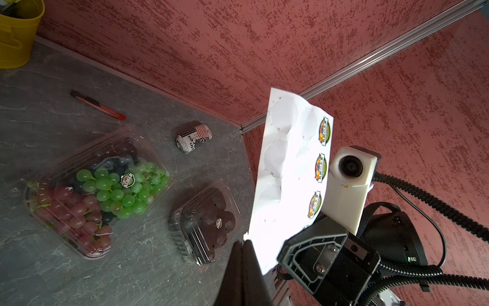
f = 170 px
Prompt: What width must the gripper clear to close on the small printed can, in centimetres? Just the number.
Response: 5.8

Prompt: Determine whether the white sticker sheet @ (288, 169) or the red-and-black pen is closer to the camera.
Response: white sticker sheet

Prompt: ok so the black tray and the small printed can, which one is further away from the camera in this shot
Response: small printed can

